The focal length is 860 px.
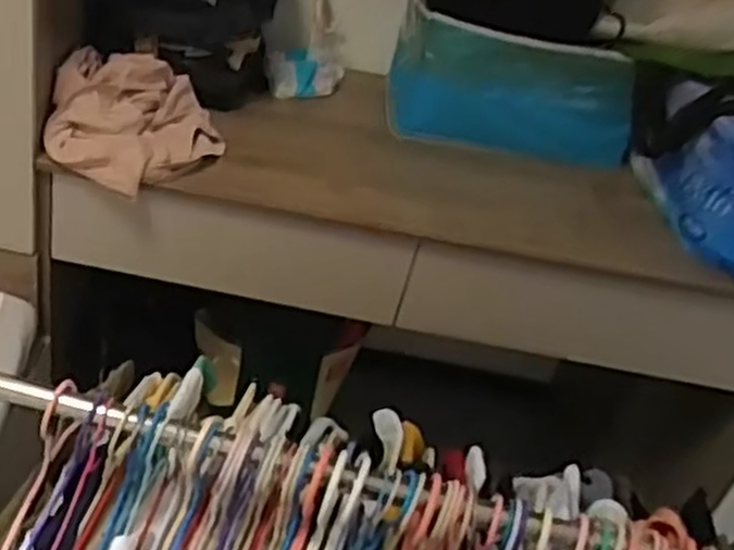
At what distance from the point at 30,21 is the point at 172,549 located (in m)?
0.677

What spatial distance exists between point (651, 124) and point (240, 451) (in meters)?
0.882

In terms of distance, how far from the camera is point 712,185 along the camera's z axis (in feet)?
4.261

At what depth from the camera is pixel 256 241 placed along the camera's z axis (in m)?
1.327

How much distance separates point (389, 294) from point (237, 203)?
268mm

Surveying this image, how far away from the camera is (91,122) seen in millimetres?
1187

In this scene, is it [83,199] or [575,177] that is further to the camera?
[575,177]

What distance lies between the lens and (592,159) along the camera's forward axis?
56.64 inches

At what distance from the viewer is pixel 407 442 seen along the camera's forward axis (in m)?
1.017

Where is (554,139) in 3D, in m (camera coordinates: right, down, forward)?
(0.283, -0.220, 1.441)

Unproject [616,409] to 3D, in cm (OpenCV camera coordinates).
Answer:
(46.1, 25.0, 185.8)

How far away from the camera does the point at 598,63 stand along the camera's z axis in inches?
54.13

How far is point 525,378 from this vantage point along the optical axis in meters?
2.078

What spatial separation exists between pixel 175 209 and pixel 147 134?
0.403ft

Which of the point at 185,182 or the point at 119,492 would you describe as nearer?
the point at 119,492

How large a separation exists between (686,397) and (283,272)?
29.42 inches

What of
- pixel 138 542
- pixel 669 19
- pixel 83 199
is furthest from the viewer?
pixel 669 19

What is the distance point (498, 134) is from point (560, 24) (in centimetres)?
19.3

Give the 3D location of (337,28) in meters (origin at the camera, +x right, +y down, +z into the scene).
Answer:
(-0.057, -0.453, 1.562)

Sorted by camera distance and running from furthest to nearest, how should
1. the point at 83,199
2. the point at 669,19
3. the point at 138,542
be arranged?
1. the point at 669,19
2. the point at 83,199
3. the point at 138,542

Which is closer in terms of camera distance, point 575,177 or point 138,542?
point 138,542

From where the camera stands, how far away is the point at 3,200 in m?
1.191

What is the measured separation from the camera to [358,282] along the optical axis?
4.425ft
